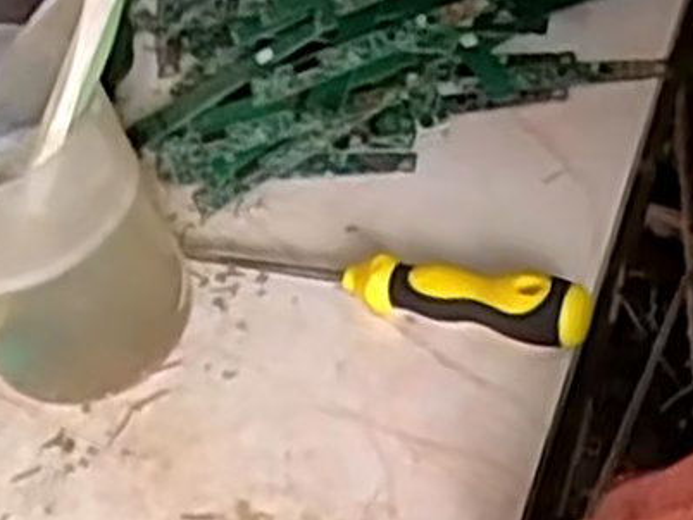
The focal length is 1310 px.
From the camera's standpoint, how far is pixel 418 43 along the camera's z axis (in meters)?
0.489

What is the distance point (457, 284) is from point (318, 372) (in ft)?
0.181

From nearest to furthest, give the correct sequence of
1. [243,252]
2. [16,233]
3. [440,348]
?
[16,233] < [440,348] < [243,252]

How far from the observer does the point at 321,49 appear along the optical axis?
0.499m

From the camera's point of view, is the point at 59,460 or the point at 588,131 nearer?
the point at 59,460

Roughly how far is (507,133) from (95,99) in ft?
0.548

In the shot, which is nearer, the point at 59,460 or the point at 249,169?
the point at 59,460

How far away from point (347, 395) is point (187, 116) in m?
0.150

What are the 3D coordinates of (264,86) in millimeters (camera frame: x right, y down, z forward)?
(-31, -67, 502)

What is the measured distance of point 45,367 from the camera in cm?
43.3

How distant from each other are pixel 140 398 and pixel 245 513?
2.45 inches

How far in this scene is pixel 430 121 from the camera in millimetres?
501

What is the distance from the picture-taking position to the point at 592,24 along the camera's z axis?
1.694 ft

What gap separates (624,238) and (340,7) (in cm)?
14.3

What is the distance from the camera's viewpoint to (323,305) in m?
0.454

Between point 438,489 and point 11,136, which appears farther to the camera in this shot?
point 11,136

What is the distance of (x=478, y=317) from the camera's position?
1.381ft

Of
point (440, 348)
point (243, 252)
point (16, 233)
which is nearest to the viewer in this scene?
point (16, 233)

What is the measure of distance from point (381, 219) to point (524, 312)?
83 millimetres

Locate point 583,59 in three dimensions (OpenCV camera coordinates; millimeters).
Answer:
(93, -79, 507)

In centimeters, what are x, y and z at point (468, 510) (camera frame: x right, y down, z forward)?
(3.6, 7.4, 38.8)

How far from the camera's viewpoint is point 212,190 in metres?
0.497

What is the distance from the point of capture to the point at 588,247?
0.452 metres
